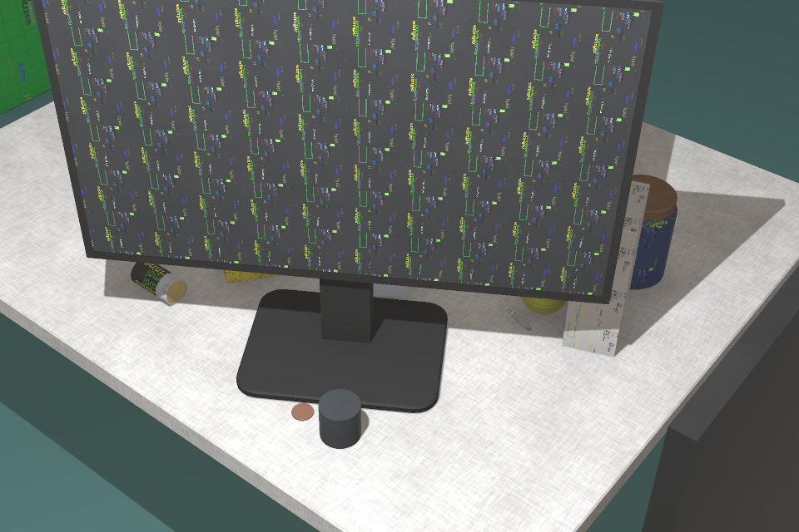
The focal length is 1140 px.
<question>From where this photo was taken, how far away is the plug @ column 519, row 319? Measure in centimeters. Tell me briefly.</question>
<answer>Depth: 132cm.</answer>
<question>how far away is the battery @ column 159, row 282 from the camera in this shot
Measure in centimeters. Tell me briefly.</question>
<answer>Roughly 132cm from the viewpoint.</answer>
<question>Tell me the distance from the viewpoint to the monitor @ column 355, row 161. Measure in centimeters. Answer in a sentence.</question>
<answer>Its depth is about 111cm.</answer>
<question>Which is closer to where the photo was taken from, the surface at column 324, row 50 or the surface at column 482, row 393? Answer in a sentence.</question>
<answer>The closer one is the surface at column 324, row 50.</answer>
